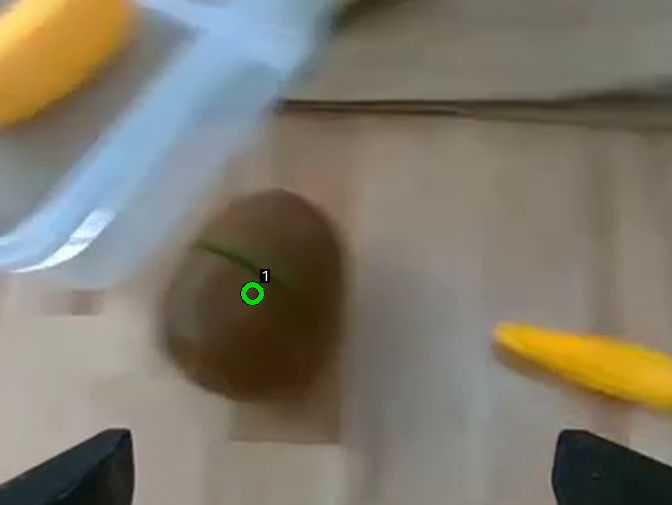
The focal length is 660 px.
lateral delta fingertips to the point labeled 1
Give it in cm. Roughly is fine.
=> left by 2
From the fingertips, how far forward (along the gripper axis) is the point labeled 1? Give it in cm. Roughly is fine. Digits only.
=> 9
